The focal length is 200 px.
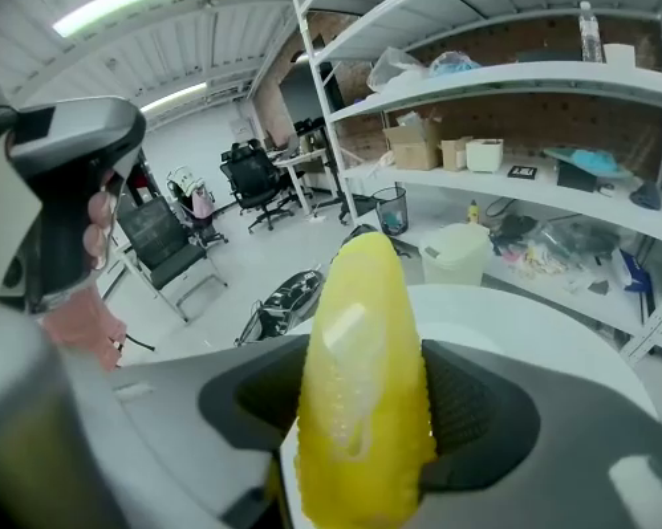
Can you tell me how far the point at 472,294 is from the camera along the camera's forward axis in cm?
21.4

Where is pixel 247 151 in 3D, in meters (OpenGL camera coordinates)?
(-1.189, 1.491, -2.430)

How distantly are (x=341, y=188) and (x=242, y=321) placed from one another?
1768mm

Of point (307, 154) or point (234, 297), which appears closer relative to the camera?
point (234, 297)

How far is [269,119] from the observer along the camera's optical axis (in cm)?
358.1

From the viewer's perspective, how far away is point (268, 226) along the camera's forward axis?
2.703 metres

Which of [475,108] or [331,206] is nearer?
[475,108]

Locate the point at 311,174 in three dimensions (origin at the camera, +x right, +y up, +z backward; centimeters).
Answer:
(-37.1, 151.4, -319.3)

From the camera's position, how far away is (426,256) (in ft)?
2.371

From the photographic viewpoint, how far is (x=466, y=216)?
3.579ft

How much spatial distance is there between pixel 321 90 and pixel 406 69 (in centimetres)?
64.0

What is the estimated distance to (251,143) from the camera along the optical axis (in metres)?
2.446

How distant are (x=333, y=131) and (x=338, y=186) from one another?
1037 millimetres

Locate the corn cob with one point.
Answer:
(352, 302)

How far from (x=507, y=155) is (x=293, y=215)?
245.4 cm

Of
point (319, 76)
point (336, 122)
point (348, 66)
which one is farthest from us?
point (336, 122)

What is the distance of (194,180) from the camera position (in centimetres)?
212.6

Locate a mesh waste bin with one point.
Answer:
(392, 210)

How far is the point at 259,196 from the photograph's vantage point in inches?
94.89

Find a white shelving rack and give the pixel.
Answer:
[539,80]
